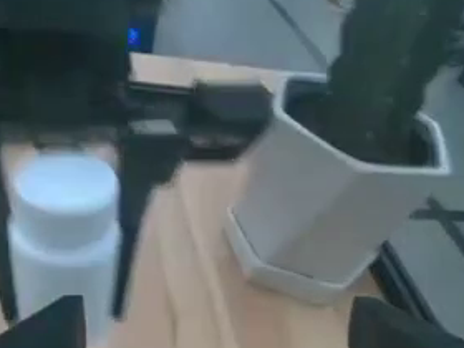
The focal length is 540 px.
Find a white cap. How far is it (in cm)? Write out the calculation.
Pixel: (65, 183)
Edge pixels: (14, 200), (116, 200)
Span in pixels = 116 - 14 = 102 px
Physical span ~ 3.4 cm
Distance = focal length * physical span / span in pixels = 540 * 3.4 / 102 = 18.0 cm
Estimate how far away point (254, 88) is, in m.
0.24
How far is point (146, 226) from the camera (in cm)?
47.5
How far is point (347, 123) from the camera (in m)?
0.37
